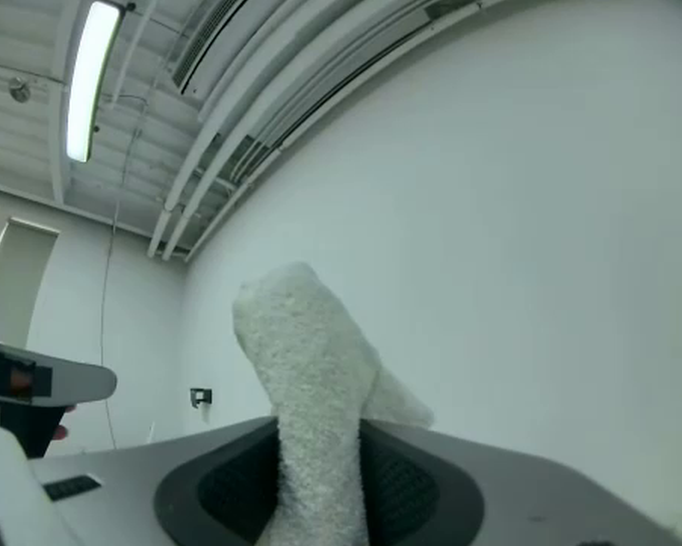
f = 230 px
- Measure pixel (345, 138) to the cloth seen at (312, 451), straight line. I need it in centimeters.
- About 131.4 centimeters, straight-line.
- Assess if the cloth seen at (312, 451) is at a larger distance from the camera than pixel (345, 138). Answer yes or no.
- No.
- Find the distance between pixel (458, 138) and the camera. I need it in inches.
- 28.1 inches.
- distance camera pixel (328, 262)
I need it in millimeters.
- The camera is 930 millimeters from pixel (328, 262).
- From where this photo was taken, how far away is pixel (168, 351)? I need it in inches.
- I'd estimate 77.6 inches.
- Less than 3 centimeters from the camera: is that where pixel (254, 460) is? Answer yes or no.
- No.
